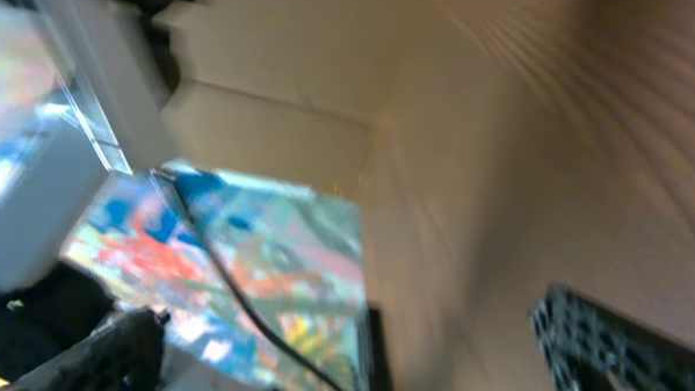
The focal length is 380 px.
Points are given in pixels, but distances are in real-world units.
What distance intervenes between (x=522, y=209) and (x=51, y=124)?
1.215 ft

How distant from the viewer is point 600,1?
26.4 cm

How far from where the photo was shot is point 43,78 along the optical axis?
0.76 m

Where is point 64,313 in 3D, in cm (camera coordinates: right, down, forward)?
(-26.2, 11.0, 34.0)

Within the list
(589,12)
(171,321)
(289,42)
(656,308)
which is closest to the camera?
(656,308)

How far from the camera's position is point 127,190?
35.73 inches

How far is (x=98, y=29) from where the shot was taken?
0.23 m

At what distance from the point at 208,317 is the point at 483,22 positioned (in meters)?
1.16

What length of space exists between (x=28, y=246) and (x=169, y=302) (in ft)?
3.19

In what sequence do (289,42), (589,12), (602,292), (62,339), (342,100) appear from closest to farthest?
(602,292), (589,12), (62,339), (289,42), (342,100)

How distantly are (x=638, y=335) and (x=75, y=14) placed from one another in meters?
0.29

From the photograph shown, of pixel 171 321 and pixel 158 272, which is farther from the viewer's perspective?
pixel 171 321

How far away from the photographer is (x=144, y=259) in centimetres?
104.9

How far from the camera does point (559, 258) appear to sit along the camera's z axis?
257 mm

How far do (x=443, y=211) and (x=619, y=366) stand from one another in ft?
1.24

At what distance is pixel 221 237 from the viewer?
39.62 inches

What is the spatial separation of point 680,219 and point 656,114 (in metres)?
0.06

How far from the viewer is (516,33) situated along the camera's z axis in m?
0.36

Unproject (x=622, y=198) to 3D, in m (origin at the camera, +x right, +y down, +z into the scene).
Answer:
(0.158, 0.002, 0.219)

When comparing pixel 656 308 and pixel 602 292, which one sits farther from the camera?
pixel 602 292

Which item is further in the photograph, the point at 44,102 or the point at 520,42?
the point at 44,102

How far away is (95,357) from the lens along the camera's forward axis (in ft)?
0.24

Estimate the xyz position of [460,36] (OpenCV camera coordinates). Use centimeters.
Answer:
(14.7, -20.8, 49.1)
